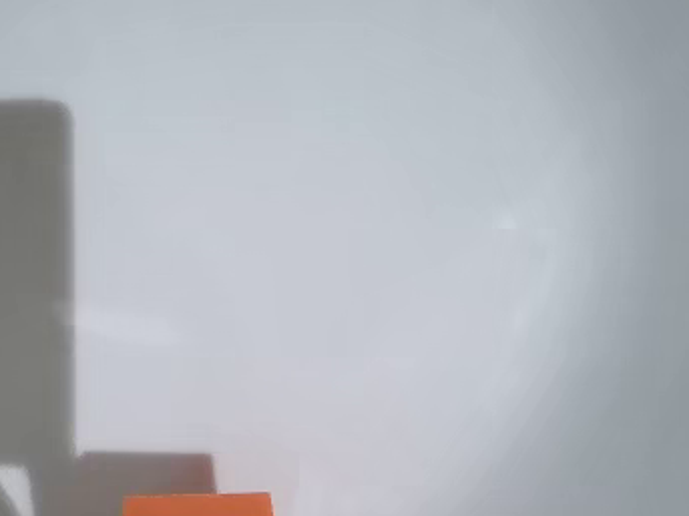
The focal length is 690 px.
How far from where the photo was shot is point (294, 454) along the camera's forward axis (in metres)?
0.11

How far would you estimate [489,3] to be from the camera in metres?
0.12

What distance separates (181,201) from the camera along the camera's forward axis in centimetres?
11.8

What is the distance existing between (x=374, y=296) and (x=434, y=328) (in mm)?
11

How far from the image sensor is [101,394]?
0.11 m

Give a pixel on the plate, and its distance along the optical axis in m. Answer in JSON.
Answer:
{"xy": [396, 205], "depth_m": 0.118}

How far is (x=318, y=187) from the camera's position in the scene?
0.12 metres

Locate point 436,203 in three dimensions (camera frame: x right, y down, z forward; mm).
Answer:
(14, -8, 118)

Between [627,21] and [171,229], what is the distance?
0.07m

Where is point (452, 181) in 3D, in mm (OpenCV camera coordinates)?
(16, -11, 118)

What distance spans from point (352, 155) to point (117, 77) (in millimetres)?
43

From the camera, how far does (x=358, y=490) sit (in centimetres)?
11.1

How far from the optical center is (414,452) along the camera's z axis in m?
0.11

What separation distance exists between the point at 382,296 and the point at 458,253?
13mm

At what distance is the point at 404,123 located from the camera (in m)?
0.12
